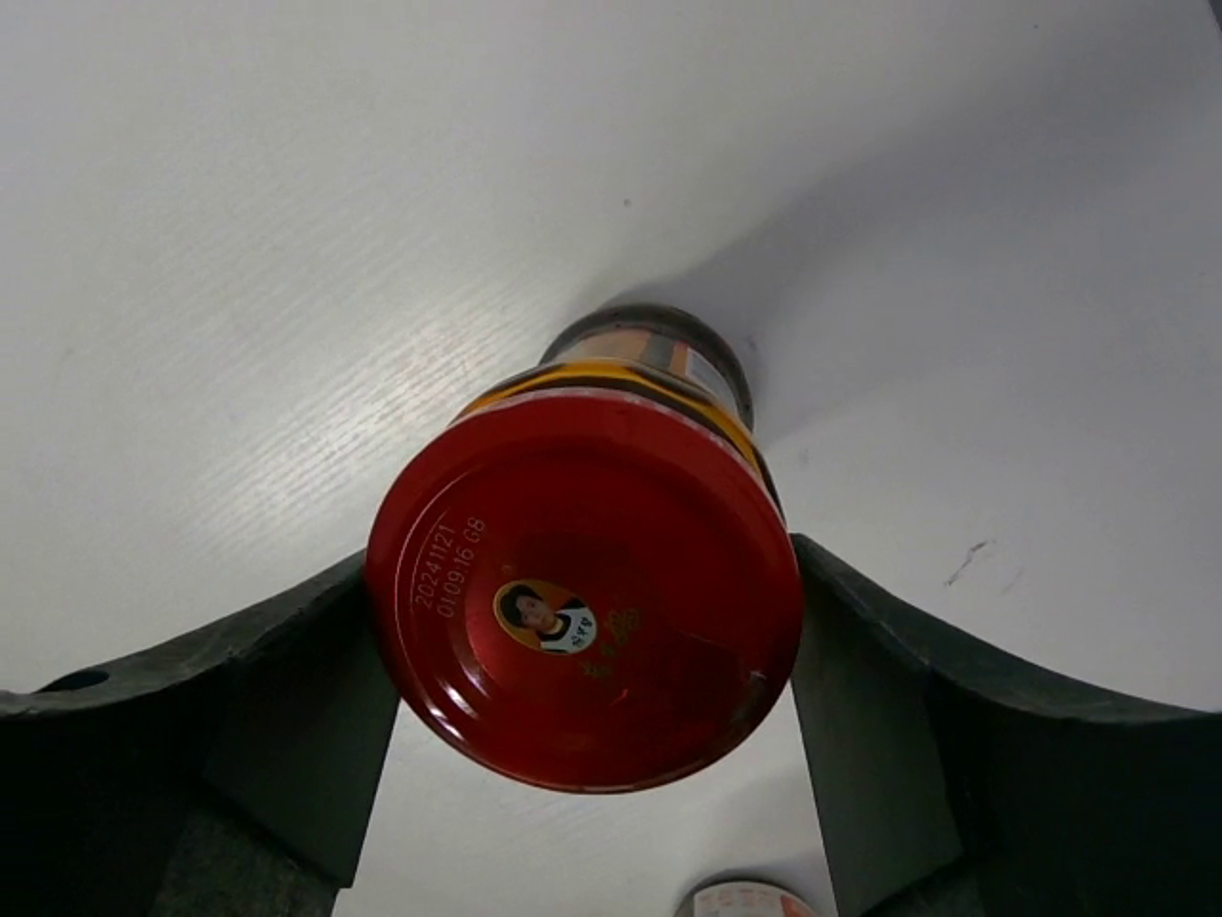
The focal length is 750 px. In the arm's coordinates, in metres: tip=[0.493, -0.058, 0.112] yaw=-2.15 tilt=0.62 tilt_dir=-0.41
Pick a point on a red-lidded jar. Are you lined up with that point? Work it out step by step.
Red-lidded jar: at (583, 568)
Where the gripper would land, going straight down: (600, 547)
Offset right in the image: about 0.004 m
Offset up in the image: about 0.012 m (measured in the arm's xy plane; from this camera angle, the point appears below the landing spot)
Image right, in the arm's axes = (cos(yaw), sin(yaw)) = (cos(-2.15), sin(-2.15)) = (-0.547, -0.837)
Image up, in the arm's axes = (-sin(yaw), cos(yaw)) = (0.837, -0.547)
Move = offset right * image right + offset up * image up = 0.004 * (-0.547, -0.837) + 0.012 * (0.837, -0.547) = (0.008, -0.010) m
New position = tip + move = (0.493, -0.058) + (0.008, -0.010) = (0.501, -0.068) m
Length of the move = sqrt(0.008^2 + (-0.010)^2) = 0.013 m
Lined up (within 0.02 m)? 0.013 < 0.02, so yes
